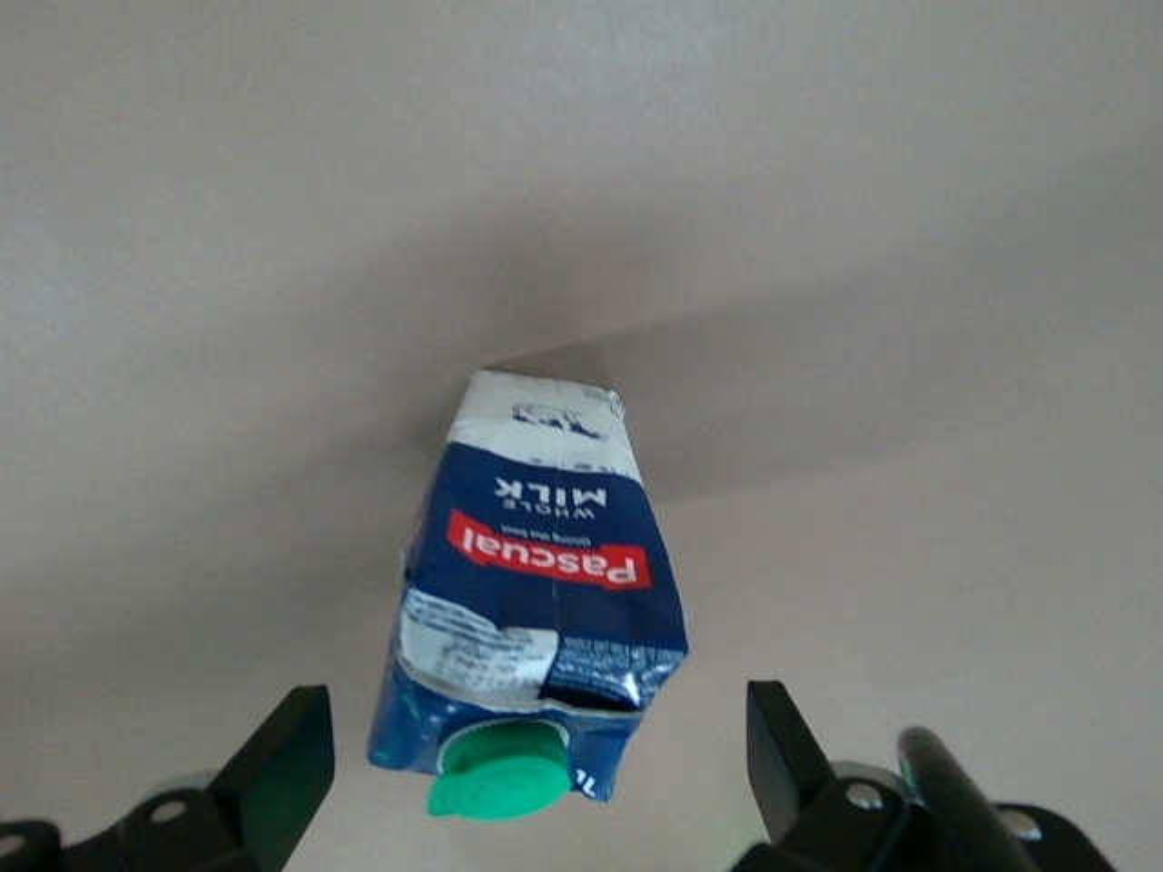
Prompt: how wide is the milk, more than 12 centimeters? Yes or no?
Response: no

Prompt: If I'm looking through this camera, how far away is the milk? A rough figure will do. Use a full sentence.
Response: The range from the camera to the milk is 18 centimeters.

